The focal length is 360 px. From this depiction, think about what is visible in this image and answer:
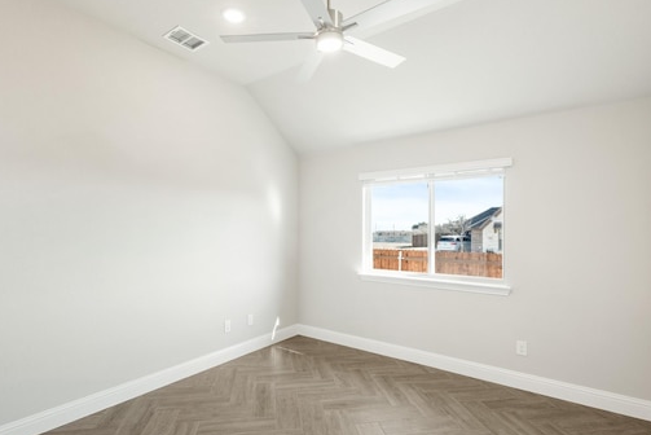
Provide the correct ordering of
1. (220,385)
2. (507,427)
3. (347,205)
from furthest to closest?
(347,205), (220,385), (507,427)

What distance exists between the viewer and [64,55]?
2.51 meters

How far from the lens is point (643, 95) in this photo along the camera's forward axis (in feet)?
9.09

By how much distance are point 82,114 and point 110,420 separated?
2.25m

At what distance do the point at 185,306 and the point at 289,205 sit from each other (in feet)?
6.03

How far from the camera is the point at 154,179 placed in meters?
3.06

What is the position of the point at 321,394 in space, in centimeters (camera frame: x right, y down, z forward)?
(-4, 151, 299)

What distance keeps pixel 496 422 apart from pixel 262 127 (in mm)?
3587

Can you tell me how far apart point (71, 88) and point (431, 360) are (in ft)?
12.8

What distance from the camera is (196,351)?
3351 millimetres

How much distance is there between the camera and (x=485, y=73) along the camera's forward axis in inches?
116

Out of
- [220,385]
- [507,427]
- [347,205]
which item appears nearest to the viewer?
[507,427]

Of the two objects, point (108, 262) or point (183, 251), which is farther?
point (183, 251)

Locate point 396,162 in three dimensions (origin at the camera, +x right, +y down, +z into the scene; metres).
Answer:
(0.77, -0.60, 3.96)

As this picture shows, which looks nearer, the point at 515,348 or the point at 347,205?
the point at 515,348

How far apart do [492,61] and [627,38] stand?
0.80m

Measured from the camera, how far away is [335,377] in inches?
131

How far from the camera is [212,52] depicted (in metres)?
3.17

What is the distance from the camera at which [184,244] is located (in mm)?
3282

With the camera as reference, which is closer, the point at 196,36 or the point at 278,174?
the point at 196,36

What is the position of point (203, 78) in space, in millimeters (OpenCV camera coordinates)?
(-1190, -1351, 3483)

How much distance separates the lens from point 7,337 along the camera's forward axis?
7.15 feet

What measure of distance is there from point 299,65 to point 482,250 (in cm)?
249
